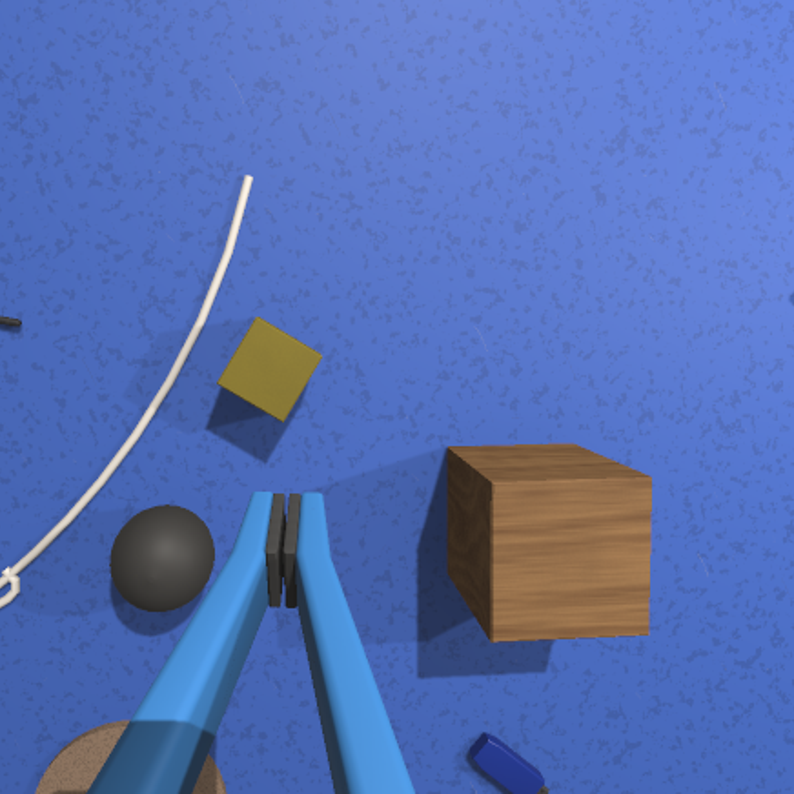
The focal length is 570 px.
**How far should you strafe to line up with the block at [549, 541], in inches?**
3.5 in right

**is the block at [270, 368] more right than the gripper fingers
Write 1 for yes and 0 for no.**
0

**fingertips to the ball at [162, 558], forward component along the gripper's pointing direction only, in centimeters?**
approximately 5.9 cm

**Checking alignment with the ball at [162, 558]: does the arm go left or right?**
left

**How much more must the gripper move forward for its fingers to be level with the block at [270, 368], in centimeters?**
approximately 10.3 cm

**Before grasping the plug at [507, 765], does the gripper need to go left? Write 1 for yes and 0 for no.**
0

